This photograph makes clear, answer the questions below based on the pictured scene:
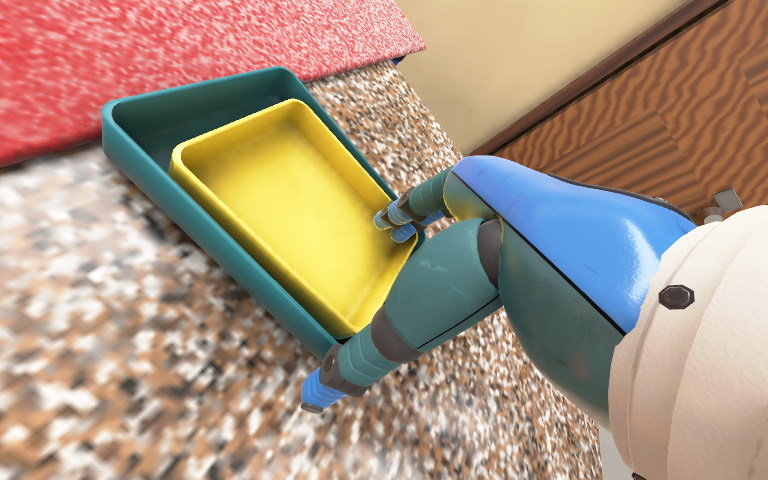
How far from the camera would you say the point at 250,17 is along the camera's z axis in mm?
231

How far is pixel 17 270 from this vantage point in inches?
4.32

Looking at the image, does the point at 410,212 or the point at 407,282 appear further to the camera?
the point at 410,212

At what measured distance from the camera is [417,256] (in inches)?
3.71

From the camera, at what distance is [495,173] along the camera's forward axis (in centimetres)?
9.9

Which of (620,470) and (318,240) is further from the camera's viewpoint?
(620,470)

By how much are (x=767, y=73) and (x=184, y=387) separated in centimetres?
142.4

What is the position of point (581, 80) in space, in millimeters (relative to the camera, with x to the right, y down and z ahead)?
(670, -541, 1007)

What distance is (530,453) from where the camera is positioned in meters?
0.257

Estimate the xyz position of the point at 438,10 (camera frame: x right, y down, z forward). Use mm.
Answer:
(208, -875, 1131)

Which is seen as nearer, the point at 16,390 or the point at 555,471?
the point at 16,390

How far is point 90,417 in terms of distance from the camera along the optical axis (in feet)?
0.352

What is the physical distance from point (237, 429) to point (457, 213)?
13.5cm

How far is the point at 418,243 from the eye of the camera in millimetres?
228

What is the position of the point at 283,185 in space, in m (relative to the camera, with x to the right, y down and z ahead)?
(-0.065, -0.035, 0.191)

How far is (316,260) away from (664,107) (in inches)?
50.14

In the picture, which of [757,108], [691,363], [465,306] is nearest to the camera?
[691,363]

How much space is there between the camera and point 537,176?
0.090 metres

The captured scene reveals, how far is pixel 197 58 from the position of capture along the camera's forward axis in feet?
0.608

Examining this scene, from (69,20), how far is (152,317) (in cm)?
15.3

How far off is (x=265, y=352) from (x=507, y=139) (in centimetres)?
128.7

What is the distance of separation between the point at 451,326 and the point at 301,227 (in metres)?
0.127

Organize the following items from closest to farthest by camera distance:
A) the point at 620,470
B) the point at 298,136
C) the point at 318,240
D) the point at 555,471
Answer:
the point at 318,240 < the point at 298,136 < the point at 555,471 < the point at 620,470
